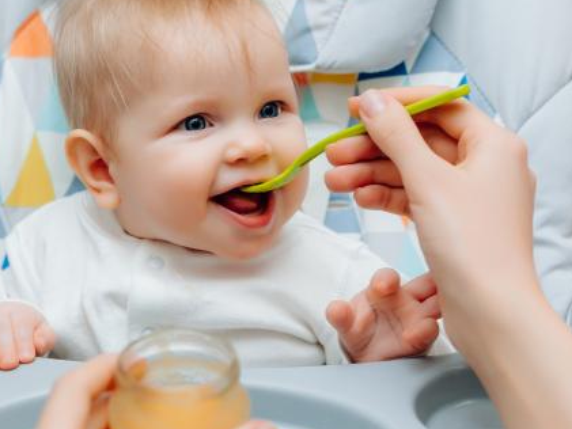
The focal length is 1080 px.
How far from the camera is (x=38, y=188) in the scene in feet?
3.55

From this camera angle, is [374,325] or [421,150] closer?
[421,150]

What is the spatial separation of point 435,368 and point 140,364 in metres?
0.28

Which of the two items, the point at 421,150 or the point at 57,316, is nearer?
the point at 421,150

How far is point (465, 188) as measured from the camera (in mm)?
714

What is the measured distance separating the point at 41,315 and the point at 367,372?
0.97 feet

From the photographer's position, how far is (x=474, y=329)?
0.71 meters

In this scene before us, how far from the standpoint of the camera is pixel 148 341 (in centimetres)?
63

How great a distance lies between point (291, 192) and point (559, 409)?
0.34 m

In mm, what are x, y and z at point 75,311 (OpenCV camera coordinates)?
(-186, 86, 946)

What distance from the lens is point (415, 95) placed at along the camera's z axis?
81 centimetres

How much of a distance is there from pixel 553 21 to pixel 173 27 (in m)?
0.36

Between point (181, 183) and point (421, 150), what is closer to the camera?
point (421, 150)

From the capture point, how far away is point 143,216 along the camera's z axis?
0.95 metres

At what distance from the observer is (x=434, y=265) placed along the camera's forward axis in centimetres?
72

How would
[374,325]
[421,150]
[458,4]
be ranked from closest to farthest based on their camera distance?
1. [421,150]
2. [374,325]
3. [458,4]

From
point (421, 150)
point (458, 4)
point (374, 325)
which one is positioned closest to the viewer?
point (421, 150)

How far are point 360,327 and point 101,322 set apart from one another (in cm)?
23

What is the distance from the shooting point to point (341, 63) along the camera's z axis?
1.08 metres

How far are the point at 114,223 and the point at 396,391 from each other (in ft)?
1.13

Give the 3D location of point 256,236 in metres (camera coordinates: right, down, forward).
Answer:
(-0.03, 0.02, 0.91)

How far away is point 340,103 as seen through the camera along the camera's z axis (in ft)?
3.66

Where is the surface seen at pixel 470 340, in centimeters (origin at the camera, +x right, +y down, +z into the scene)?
(12, 8, 72)
